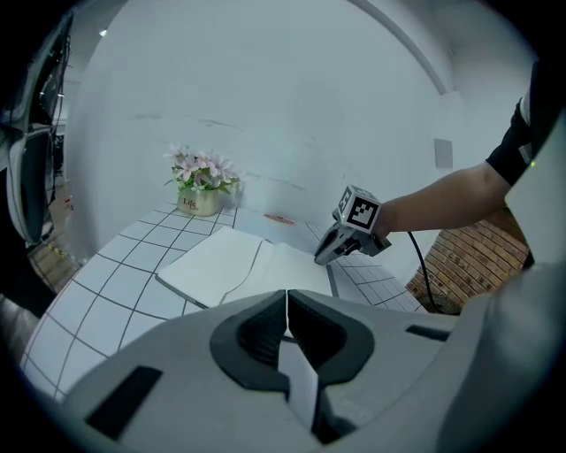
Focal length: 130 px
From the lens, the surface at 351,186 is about 26cm away.
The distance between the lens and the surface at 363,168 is 57cm.
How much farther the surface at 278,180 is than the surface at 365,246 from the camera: 25cm.
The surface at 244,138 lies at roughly 43cm from the camera.
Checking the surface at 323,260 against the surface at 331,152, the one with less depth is the surface at 323,260.
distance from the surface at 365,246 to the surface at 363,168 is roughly 48cm
